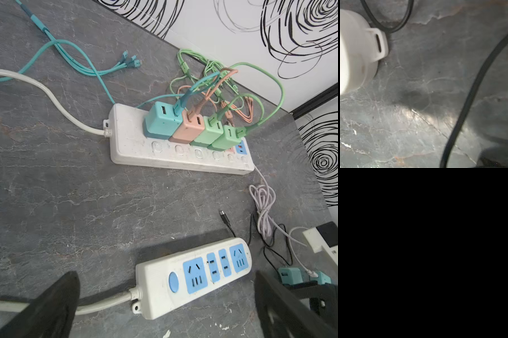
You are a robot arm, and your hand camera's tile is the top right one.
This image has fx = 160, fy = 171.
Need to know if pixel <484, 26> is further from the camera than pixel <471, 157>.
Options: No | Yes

No

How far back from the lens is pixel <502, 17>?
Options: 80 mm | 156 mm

80 mm

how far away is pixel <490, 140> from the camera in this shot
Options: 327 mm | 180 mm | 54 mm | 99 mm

99 mm

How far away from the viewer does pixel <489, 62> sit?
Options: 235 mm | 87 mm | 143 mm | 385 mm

87 mm

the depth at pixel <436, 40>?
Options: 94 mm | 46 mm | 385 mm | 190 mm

94 mm

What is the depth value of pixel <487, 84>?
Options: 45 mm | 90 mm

90 mm

